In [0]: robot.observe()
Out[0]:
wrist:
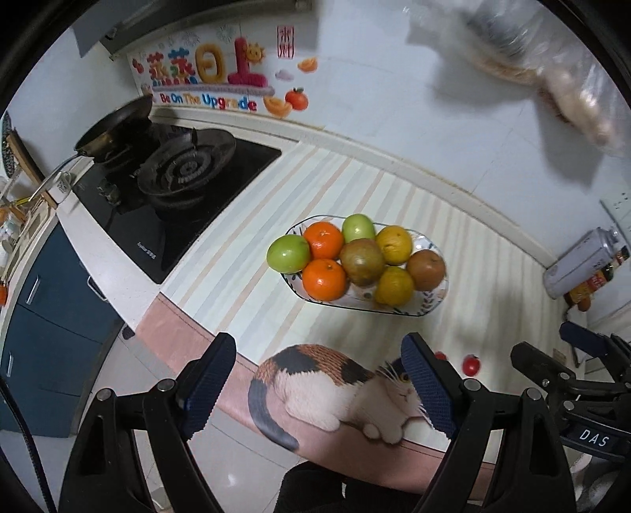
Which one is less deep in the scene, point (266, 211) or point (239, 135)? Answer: It's point (266, 211).
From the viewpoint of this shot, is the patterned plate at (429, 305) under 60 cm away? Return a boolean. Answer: true
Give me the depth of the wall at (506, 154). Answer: Roughly 32.0 cm from the viewpoint.
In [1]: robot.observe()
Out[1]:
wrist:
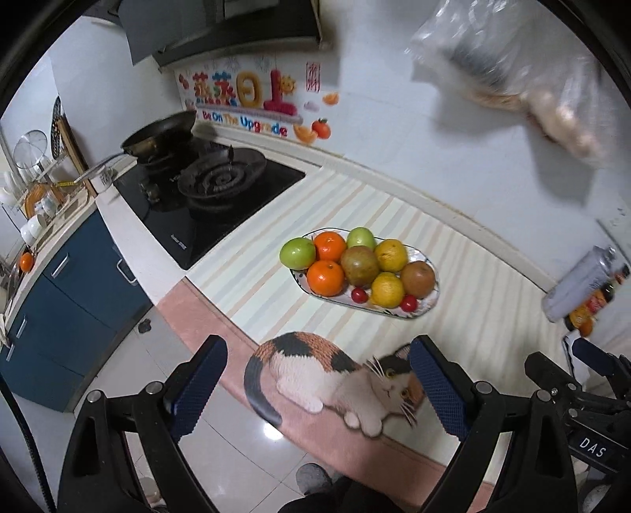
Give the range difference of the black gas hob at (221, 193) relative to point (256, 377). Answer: The black gas hob at (221, 193) is farther by 16.2 cm.
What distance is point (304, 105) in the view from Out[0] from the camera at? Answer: Approximately 47.2 cm.
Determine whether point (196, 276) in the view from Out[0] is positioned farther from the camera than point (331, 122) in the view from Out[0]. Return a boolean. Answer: false
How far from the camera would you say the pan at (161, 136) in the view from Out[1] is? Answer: It's roughly 58.1 cm from the lens.
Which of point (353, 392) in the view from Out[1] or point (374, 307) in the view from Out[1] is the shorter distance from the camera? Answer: Point (353, 392) in the view from Out[1] is closer.
